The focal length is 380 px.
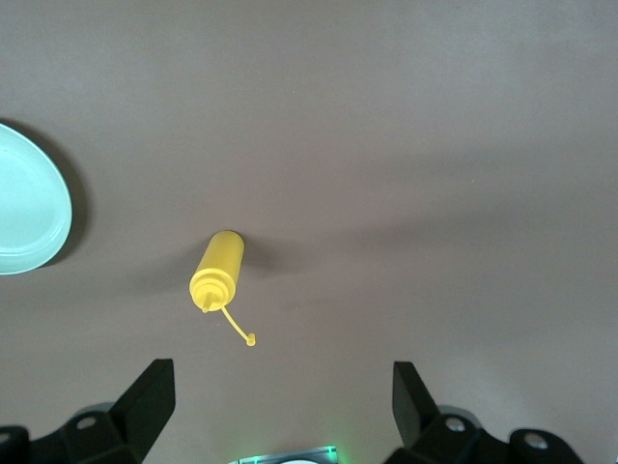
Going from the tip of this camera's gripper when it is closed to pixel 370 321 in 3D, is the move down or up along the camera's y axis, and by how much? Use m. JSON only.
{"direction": "down", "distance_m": 0.078}

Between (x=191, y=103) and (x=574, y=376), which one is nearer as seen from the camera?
(x=191, y=103)

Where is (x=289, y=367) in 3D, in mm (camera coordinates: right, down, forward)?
(-36, 216, 601)

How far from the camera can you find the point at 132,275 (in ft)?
1.725

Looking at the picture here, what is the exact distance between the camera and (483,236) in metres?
0.556

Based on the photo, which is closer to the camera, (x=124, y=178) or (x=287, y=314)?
(x=124, y=178)

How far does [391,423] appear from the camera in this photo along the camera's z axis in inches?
26.03

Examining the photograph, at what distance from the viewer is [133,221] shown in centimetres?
50.1

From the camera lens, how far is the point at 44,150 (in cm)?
46.2

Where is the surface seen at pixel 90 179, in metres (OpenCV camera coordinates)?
(-0.285, -0.070, 0.479)

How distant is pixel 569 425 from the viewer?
70.4 cm

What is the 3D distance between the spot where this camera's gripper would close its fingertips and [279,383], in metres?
0.484

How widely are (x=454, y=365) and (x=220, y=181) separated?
48.6 centimetres

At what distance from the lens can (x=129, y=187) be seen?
1.596ft

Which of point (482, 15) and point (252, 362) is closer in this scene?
point (482, 15)

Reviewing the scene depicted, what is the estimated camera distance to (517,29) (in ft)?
1.532

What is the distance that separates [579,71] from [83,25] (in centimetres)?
62.0

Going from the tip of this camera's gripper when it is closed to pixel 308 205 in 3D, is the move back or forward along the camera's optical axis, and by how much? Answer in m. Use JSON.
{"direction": "forward", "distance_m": 0.350}

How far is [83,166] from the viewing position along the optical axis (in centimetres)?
47.3

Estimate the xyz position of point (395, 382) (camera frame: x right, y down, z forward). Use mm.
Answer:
(32, 57, 143)

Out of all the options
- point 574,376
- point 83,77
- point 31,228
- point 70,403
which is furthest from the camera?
point 574,376

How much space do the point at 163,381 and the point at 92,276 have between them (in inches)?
17.98

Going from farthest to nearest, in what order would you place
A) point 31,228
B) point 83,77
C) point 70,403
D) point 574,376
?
1. point 574,376
2. point 70,403
3. point 31,228
4. point 83,77

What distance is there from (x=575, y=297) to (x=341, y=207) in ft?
1.397

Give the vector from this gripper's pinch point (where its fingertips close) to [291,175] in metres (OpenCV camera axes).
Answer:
(-0.016, -0.137, 0.335)

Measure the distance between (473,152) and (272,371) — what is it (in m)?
0.449

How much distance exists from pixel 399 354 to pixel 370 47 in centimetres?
45.9
